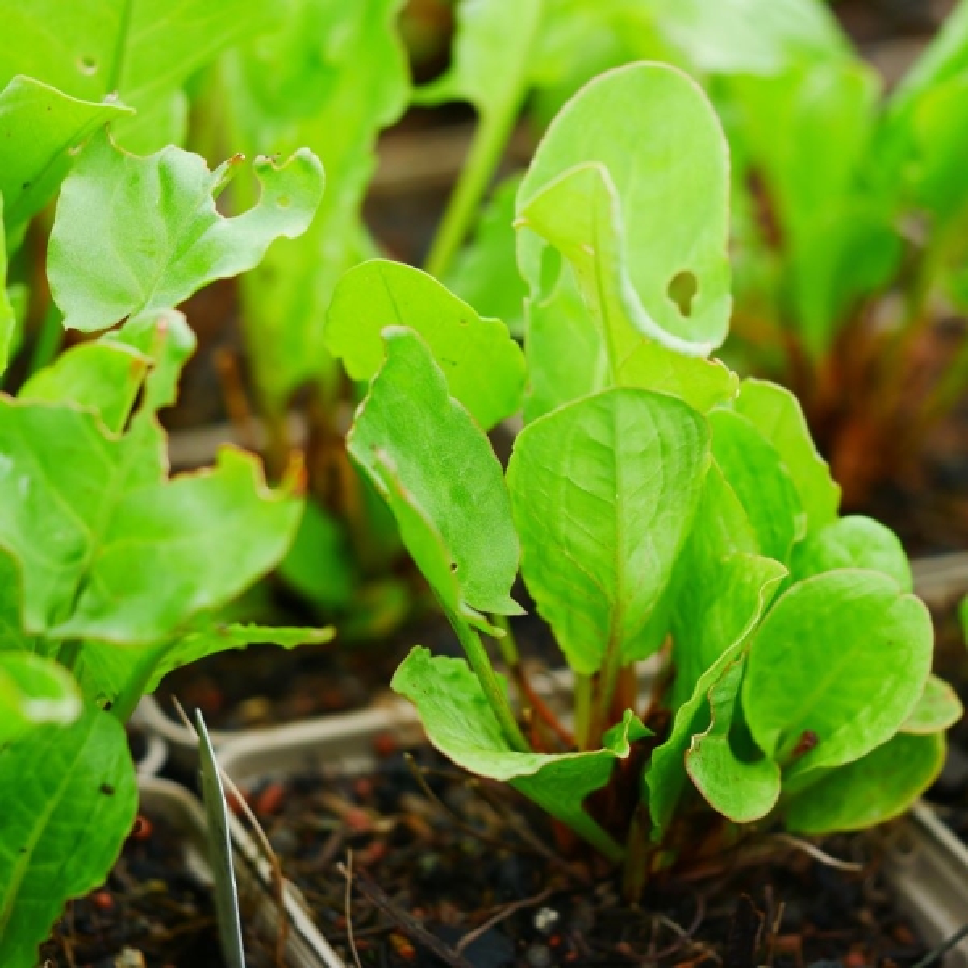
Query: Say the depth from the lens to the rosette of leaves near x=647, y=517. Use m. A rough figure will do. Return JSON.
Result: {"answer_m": 0.28}
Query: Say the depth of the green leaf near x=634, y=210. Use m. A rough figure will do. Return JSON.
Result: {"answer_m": 0.31}
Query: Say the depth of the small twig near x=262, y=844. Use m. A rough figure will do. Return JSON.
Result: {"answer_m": 0.33}
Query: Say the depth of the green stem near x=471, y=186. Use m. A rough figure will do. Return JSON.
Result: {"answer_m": 0.44}
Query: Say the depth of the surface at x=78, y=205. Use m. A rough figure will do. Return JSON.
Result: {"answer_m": 0.28}
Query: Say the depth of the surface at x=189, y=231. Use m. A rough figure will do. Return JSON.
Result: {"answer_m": 0.28}
